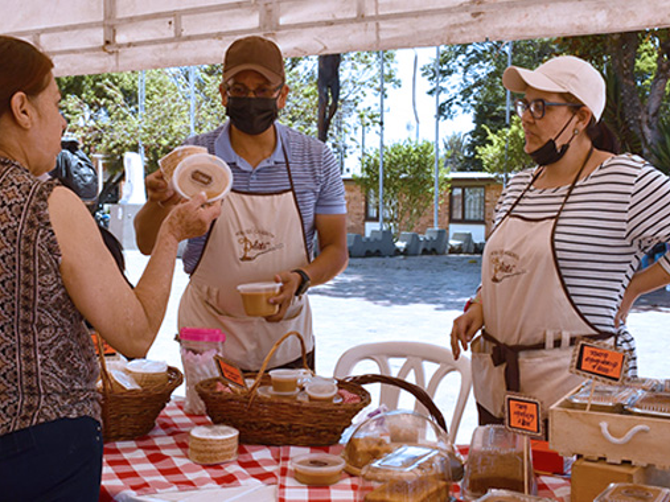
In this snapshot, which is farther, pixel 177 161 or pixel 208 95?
pixel 208 95

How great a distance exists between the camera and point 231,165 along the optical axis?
8.45 ft

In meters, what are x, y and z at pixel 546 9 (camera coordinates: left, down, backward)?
(-0.90, -1.02, -3.25)

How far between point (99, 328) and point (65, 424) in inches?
7.6

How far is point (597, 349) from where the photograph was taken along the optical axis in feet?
4.90

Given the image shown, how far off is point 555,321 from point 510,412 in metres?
0.81

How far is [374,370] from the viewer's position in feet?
21.8

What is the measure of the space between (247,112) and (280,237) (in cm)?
42

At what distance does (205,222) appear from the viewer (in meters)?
1.65

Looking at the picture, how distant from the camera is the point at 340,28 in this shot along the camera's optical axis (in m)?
3.78

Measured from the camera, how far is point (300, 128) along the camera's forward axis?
2529 centimetres

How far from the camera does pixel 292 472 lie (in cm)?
172

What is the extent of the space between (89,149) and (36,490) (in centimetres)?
2637

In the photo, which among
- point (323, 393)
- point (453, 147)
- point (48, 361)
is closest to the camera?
point (48, 361)

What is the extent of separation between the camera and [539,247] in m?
2.30

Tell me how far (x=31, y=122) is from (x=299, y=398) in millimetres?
947

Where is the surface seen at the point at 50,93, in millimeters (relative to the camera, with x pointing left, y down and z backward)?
(547, -304, -1457)

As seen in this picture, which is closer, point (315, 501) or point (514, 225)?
point (315, 501)

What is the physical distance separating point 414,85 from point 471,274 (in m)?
4.65

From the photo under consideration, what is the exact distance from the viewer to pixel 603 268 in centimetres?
225

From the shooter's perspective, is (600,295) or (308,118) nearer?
(600,295)

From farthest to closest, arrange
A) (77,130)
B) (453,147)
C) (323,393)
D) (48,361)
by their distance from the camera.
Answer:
(453,147) → (77,130) → (323,393) → (48,361)

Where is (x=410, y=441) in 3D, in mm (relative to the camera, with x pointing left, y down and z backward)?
(-163, 413, -1653)
